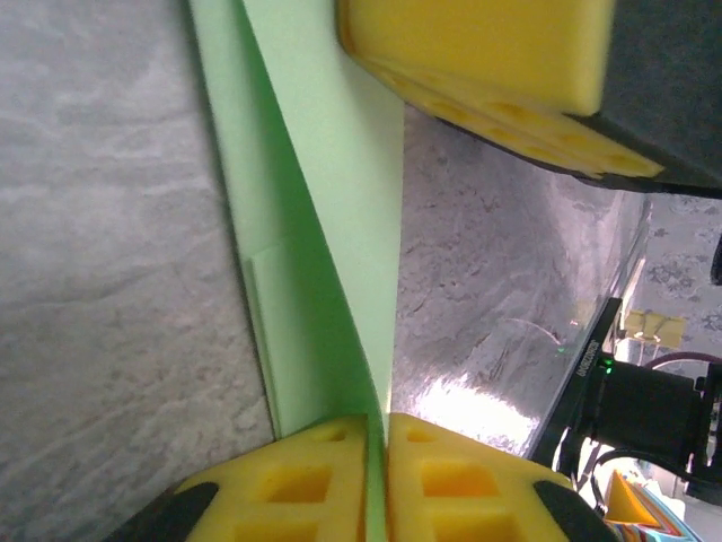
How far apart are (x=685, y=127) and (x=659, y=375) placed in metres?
0.295

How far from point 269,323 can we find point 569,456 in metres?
0.279

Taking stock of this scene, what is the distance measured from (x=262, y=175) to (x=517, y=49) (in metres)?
0.040

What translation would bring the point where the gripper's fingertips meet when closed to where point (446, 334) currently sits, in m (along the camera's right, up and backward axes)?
(0.023, 0.016, -0.040)

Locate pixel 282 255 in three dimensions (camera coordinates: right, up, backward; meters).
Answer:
(-0.014, 0.003, -0.073)

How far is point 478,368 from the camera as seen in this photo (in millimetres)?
159

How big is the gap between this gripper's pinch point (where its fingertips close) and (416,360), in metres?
0.032

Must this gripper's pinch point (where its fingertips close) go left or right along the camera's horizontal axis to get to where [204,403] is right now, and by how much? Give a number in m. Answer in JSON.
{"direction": "left", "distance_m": 0.026}

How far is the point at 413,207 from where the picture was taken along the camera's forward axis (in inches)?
4.20

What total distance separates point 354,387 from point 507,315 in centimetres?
10.3

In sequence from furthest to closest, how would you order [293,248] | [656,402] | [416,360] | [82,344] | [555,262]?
1. [656,402]
2. [555,262]
3. [416,360]
4. [293,248]
5. [82,344]

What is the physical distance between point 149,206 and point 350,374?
1.95 inches

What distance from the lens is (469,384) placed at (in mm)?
155

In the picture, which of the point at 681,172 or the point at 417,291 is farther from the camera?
the point at 417,291

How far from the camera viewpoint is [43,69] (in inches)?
1.79

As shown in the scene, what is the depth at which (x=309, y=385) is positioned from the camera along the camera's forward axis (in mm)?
82

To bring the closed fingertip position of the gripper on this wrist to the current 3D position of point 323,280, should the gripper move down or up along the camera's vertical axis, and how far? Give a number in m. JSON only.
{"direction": "up", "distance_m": 0.033}

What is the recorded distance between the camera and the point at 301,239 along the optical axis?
0.075 m

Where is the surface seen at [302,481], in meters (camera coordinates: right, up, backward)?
(-0.010, -0.034, -0.072)

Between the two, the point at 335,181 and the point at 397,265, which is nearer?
the point at 335,181

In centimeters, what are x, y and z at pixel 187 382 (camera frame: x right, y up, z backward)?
(-2.7, -1.6, -6.5)

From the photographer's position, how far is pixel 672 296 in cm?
54.6

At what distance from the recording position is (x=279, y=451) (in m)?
0.074

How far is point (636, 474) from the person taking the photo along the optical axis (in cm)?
65.0

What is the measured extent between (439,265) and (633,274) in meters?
0.454

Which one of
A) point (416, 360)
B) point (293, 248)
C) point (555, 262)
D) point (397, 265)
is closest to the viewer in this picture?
point (293, 248)

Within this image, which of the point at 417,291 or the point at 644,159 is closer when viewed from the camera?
the point at 644,159
